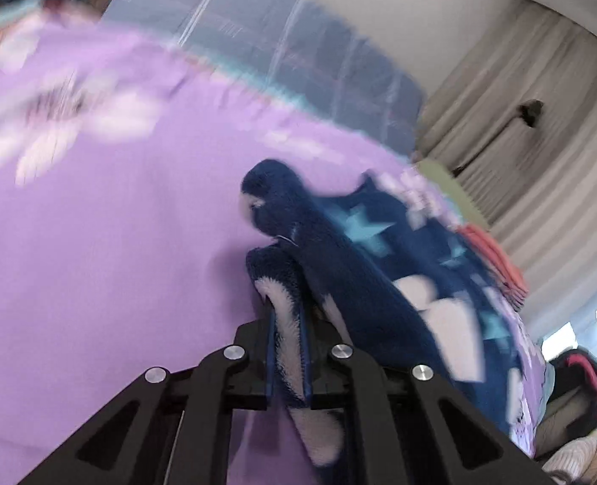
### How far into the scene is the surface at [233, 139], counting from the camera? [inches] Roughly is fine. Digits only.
11

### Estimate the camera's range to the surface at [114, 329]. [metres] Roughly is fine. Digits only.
0.09

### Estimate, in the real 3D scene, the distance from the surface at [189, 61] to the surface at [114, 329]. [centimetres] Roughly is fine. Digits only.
61

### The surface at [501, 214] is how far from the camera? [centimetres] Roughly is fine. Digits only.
108

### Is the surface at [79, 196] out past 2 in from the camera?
Yes.

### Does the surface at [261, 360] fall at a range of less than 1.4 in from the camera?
No.

